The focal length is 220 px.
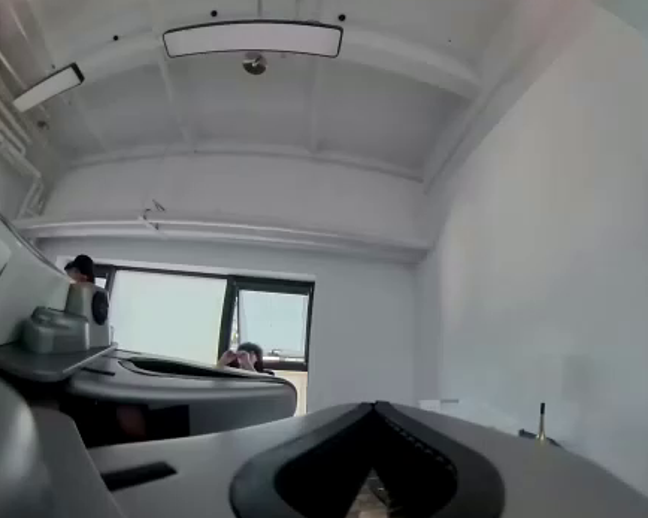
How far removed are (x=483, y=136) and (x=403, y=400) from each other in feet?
7.743

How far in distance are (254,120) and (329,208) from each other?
125.9 centimetres

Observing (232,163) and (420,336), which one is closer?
(420,336)

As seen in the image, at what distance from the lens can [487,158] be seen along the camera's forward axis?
117.6 centimetres

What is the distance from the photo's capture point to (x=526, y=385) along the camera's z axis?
2.148 feet

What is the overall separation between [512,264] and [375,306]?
4.490 feet

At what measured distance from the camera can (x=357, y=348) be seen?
197.1 cm

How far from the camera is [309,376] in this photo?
1.893 metres

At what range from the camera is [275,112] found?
2.221 meters

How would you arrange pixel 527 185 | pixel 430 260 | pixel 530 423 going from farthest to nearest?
pixel 430 260
pixel 527 185
pixel 530 423

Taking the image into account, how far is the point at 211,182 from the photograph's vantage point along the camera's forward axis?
2.413 meters

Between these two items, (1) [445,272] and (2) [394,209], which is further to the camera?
(2) [394,209]

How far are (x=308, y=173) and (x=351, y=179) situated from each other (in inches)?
18.44

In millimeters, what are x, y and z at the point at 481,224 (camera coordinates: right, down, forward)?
(968, -250, 1201)

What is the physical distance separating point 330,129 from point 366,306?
189.5cm

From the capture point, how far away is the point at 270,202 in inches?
91.68

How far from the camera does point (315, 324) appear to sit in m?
2.045

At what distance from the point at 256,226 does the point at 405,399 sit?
205.8cm

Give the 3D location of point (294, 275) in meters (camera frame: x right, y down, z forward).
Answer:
(-0.286, 0.157, 2.247)

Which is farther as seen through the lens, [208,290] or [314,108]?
[208,290]

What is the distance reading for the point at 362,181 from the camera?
246.1 centimetres

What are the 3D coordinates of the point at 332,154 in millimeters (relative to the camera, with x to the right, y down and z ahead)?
(60, -1185, 2529)

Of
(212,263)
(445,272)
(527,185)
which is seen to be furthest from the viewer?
(212,263)
